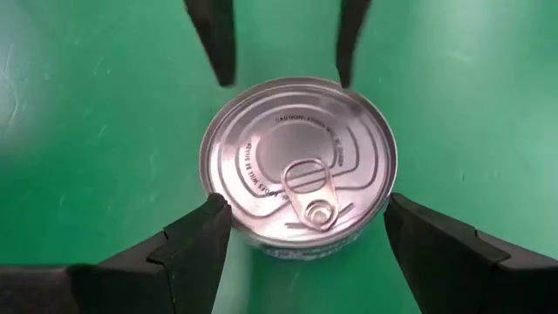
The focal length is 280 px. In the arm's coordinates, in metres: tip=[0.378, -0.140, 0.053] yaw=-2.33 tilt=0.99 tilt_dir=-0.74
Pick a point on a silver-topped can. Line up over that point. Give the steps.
Silver-topped can: pixel (299, 152)
Where the gripper would land: (307, 210)
Error right in the picture ≈ -0.003 m
Error up in the picture ≈ 0.026 m
Picture right, in the arm's axes = (cos(yaw), sin(yaw)) = (cos(-2.33), sin(-2.33)) = (-0.688, -0.725)
Picture up, in the arm's axes = (-sin(yaw), cos(yaw)) = (0.725, -0.688)
Move = error right * picture right + error up * picture up = -0.003 * (-0.688, -0.725) + 0.026 * (0.725, -0.688) = (0.021, -0.016) m
Goal = tip + move = (0.378, -0.140) + (0.021, -0.016) = (0.399, -0.156) m
Distance to move = sqrt(0.021^2 + (-0.016)^2) = 0.026 m
Already lined up (within 0.02 m)? 0.026 >= 0.02, so no
